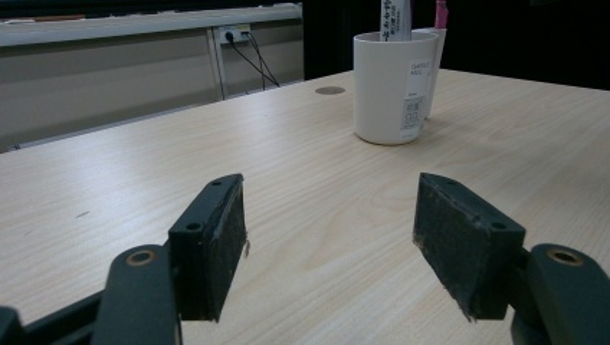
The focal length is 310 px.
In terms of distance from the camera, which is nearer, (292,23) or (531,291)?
(531,291)

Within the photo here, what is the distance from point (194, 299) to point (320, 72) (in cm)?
147.5

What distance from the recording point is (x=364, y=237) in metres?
0.193

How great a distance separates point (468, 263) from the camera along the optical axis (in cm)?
7.5

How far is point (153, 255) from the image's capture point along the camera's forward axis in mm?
68

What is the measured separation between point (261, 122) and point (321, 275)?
250 mm

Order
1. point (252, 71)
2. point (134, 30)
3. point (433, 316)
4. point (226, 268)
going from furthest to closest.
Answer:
point (252, 71) > point (134, 30) > point (433, 316) > point (226, 268)

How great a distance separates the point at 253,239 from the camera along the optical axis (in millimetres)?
197

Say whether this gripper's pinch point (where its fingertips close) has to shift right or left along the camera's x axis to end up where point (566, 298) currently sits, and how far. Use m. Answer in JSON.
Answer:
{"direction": "right", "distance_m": 0.034}

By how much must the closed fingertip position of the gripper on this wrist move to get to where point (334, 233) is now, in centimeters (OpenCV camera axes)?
(0.9, 3.1, 8.5)

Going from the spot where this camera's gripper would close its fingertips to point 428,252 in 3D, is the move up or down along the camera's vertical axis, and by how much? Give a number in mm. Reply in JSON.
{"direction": "down", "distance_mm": 17}

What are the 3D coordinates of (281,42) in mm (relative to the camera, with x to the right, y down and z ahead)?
(-130, -706, 1689)

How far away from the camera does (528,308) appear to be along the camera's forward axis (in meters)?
0.063

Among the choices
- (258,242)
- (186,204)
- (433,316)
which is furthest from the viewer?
(186,204)

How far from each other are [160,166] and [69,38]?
1.221m

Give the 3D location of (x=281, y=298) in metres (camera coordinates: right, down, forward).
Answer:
(-0.012, 0.063, 0.157)

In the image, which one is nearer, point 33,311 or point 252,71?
point 33,311

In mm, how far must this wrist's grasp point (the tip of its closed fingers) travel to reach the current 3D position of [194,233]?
57

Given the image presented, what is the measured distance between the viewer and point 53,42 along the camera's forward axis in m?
1.132

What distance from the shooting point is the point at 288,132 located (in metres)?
0.349

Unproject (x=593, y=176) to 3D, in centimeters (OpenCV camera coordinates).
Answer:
(22.5, 0.3, 24.2)

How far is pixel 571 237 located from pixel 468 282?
0.163 metres

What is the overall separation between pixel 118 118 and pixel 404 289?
151.8 cm

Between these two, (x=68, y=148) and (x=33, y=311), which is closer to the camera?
(x=33, y=311)

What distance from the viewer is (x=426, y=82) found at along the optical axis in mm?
280

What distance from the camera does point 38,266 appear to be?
0.602 ft

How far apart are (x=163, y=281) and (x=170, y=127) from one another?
0.360m
